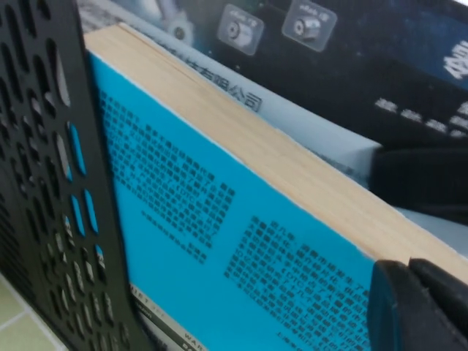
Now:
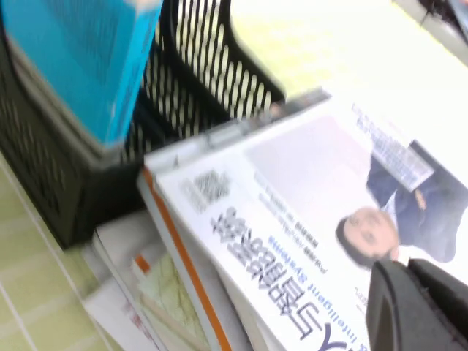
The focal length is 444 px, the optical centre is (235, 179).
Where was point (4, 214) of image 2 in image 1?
out of view
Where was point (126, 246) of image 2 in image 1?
out of view
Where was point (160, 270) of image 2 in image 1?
out of view
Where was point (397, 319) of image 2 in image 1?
on the gripper
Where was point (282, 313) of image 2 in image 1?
out of view
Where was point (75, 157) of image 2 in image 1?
out of view
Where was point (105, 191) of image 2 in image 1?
out of view
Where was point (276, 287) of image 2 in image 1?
out of view
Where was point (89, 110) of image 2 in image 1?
out of view
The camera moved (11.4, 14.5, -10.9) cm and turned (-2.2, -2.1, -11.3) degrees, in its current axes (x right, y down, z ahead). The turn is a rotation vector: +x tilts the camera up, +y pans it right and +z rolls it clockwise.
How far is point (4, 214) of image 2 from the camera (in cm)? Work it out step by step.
In image 1: out of view, so can't triangulate
Depth ≈ 41.1 cm
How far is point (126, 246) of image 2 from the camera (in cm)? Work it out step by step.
In image 1: out of view, so can't triangulate
Depth ≈ 38.2 cm
